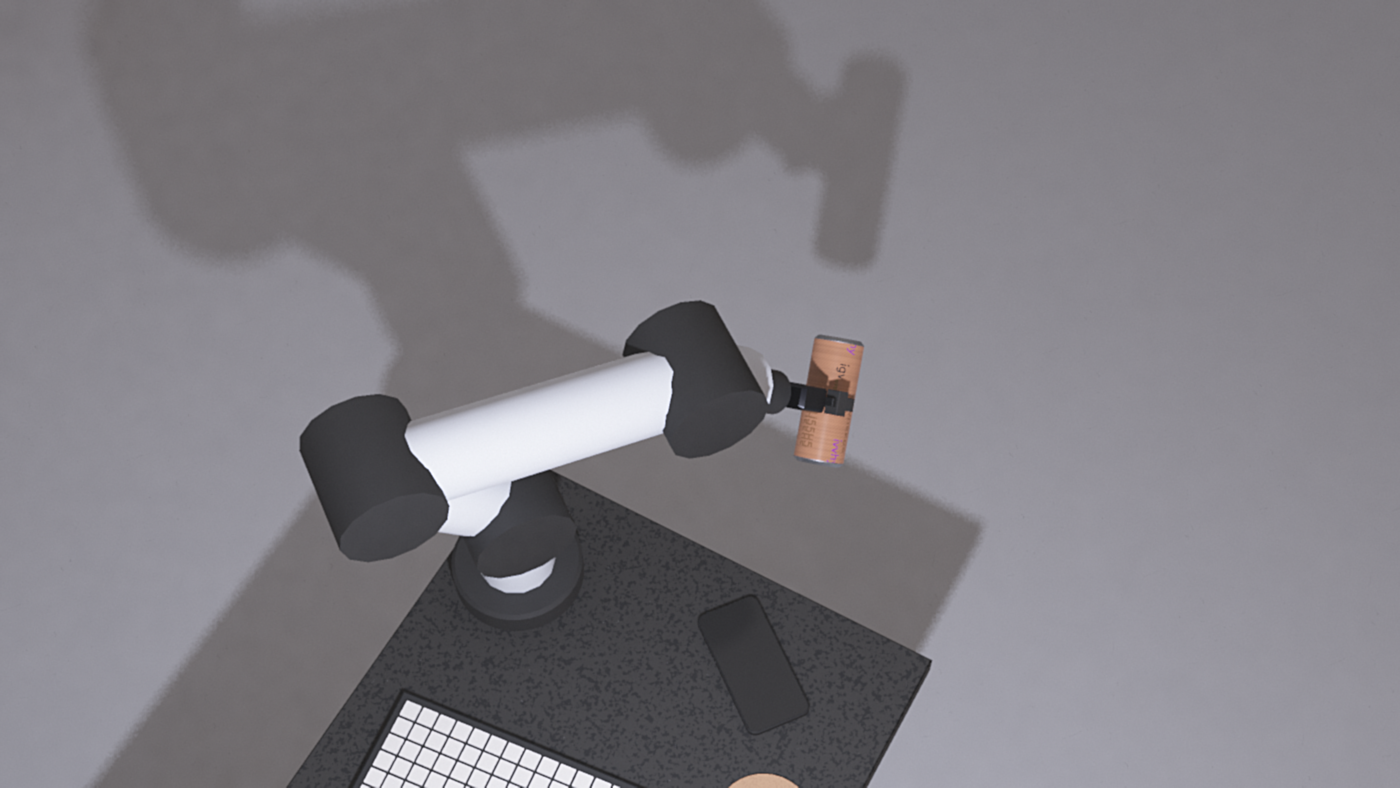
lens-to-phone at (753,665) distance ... 1.9 m
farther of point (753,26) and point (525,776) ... Point (753,26)
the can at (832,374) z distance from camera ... 2.0 m
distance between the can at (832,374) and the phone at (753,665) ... 0.3 m
